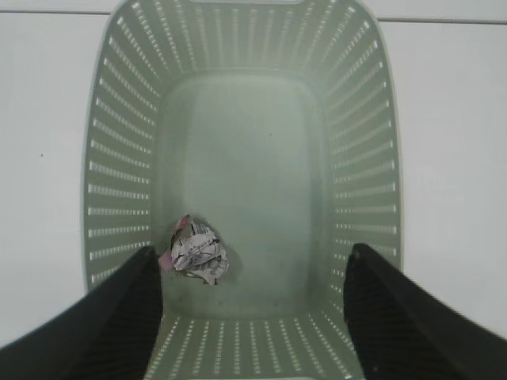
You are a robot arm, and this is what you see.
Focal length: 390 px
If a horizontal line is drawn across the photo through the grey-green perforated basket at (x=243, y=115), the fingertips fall below it.
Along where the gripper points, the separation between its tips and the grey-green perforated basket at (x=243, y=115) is 18.2 cm.
